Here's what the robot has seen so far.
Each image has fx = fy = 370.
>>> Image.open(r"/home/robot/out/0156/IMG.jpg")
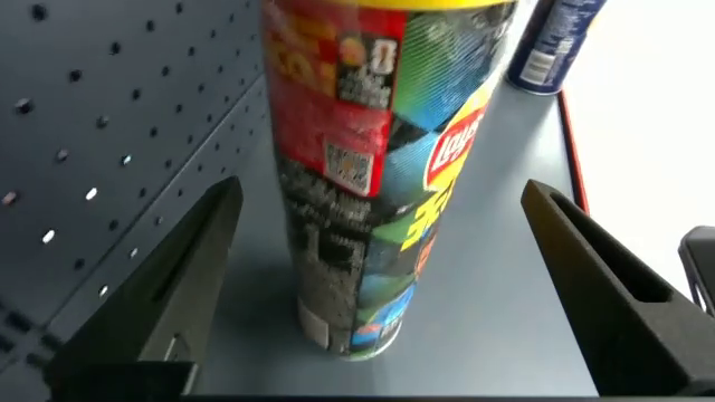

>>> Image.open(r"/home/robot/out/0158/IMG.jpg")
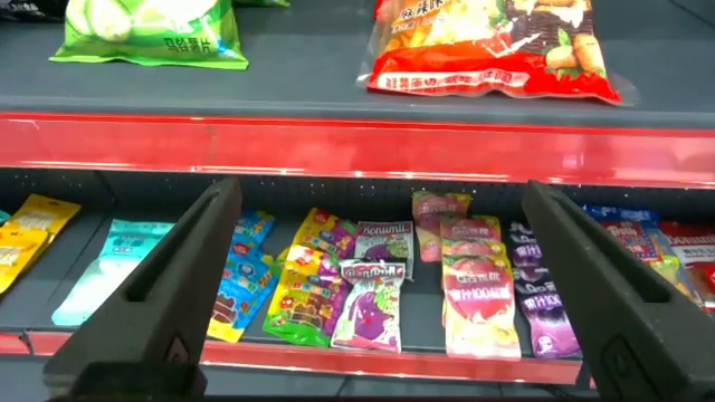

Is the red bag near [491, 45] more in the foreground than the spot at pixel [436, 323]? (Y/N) Y.
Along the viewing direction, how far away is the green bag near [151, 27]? 28.9 cm.
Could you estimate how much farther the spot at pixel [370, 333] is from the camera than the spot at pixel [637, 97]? 29.0 cm.
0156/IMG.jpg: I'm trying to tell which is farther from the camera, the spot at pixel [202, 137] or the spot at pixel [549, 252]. The spot at pixel [202, 137].
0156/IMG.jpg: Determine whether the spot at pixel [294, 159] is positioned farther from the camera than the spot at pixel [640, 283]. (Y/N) Y.
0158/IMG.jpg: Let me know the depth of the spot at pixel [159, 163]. 26.9 cm.
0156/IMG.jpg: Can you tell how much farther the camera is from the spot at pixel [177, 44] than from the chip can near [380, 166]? 12.7 cm.
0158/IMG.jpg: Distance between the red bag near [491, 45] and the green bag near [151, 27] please 25.8 cm.
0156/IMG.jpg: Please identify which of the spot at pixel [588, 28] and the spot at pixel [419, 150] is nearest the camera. The spot at pixel [419, 150].
